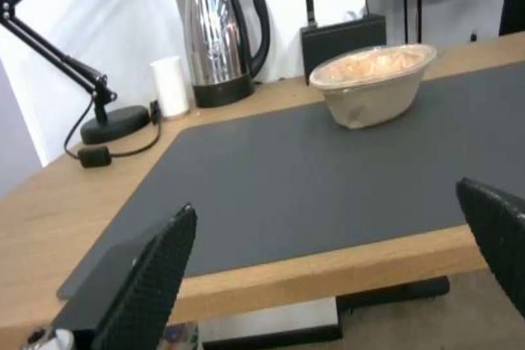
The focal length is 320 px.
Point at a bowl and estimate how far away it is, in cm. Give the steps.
Location: (373, 84)
Edge pixels: (325, 101), (428, 66)
Span in the image = √((428 - 325)² + (101 - 66)²) = 109 px
Real span ≈ 15.2 cm
Distance = focal length × real span / span in the image = 320 × 15.2 / 109 = 44.6 cm
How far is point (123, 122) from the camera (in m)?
0.666
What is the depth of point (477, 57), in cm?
73.4
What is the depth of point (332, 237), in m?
0.279
